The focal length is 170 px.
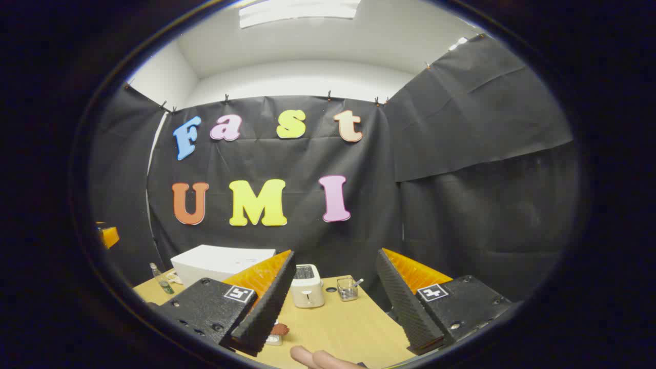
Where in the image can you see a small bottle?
[161, 281]

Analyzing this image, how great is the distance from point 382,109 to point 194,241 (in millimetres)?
1770

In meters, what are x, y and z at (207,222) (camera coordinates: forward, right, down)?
(0.804, -0.769, 0.247)

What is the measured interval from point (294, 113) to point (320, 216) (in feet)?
2.70

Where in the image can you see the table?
(348, 328)

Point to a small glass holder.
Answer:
[348,289]

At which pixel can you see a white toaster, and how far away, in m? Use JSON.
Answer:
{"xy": [307, 287], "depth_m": 0.513}

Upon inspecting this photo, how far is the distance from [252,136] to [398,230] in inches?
47.16

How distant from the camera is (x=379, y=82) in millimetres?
1264

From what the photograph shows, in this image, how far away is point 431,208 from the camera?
0.76 m

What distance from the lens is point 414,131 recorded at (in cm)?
85.3

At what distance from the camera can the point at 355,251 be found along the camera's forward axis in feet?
3.21

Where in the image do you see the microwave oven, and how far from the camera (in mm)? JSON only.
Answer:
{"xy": [215, 262], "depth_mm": 469}

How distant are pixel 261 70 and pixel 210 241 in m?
1.70

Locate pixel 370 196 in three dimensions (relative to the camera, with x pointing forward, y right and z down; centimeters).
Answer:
(102.8, 26.3, 6.5)

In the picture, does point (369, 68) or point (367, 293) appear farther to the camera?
point (369, 68)

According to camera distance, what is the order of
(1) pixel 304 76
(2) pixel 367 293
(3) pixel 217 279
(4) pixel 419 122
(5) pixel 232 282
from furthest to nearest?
(1) pixel 304 76 > (2) pixel 367 293 > (4) pixel 419 122 > (3) pixel 217 279 > (5) pixel 232 282

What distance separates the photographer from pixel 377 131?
110.2 centimetres

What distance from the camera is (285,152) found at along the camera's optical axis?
98.7 centimetres

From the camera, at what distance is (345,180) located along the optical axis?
100.9cm

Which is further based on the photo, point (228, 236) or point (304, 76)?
point (304, 76)

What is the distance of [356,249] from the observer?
981 mm
